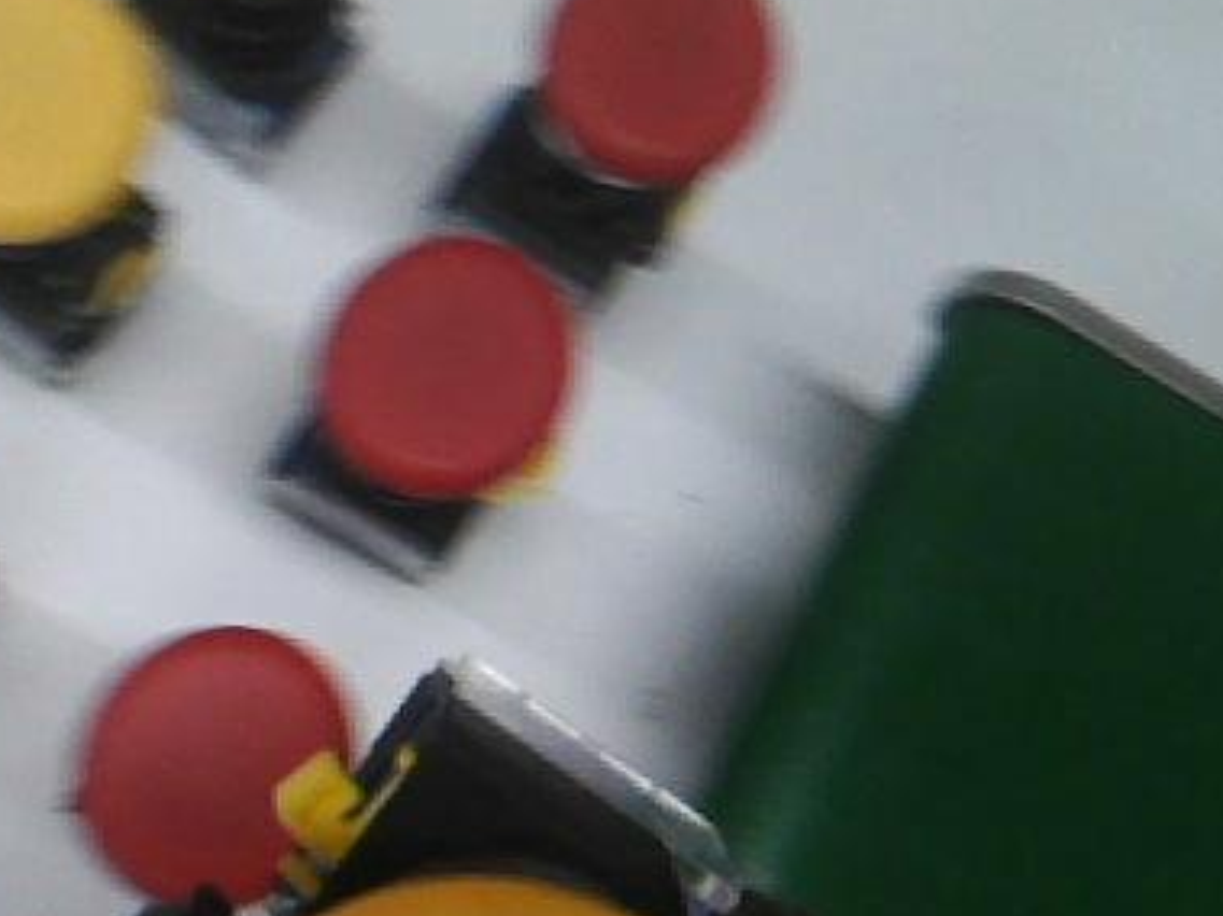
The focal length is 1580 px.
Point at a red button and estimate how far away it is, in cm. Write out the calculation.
Location: (446, 369)
Edge pixels: (407, 495), (485, 239)
Apparent size = sqrt((485 - 407)^2 + (495 - 239)^2) = 268 px
Physical size: about 3.9 cm
Distance from the camera = focal length * physical size / apparent size = 1580 * 3.9 / 268 = 23.0 cm
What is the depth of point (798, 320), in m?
0.316
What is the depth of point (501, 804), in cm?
12.2
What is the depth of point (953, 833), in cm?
23.6
